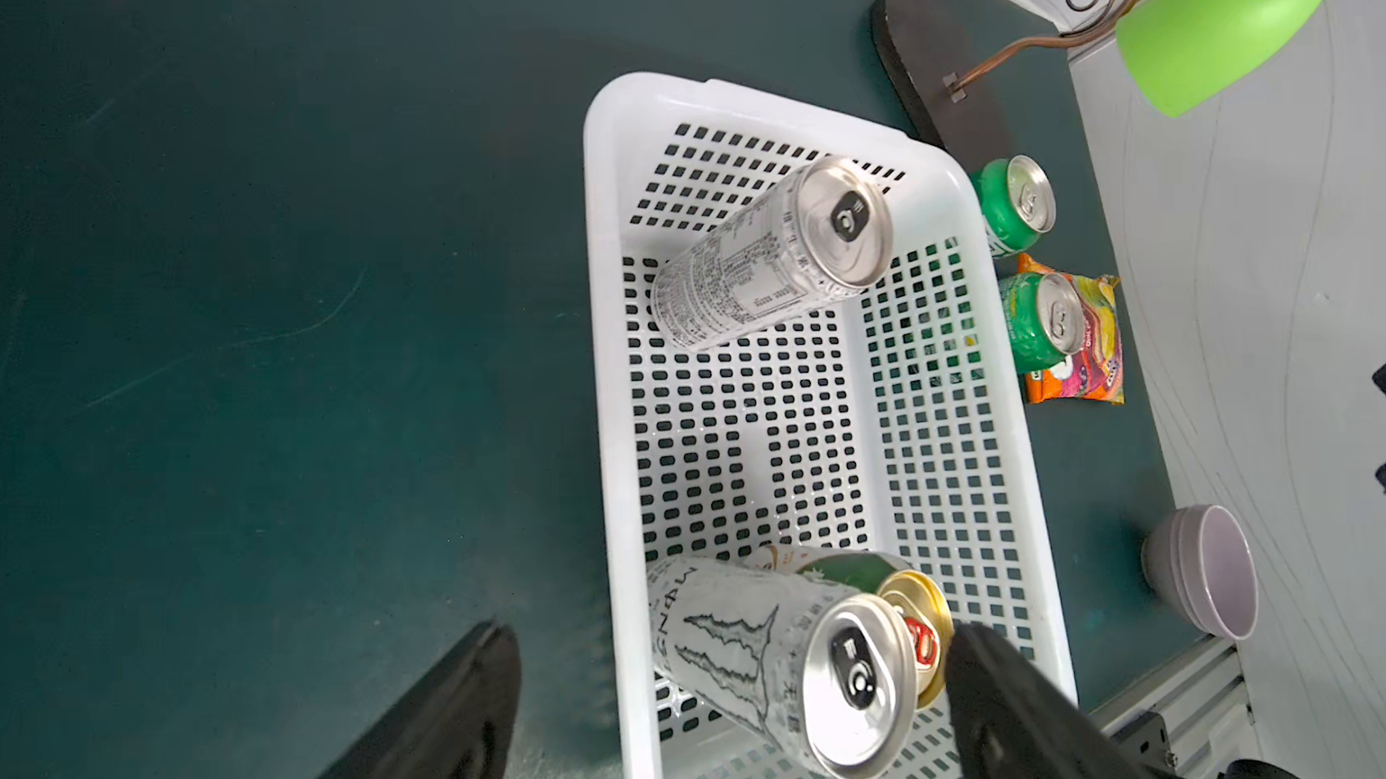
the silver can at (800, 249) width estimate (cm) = 4.8
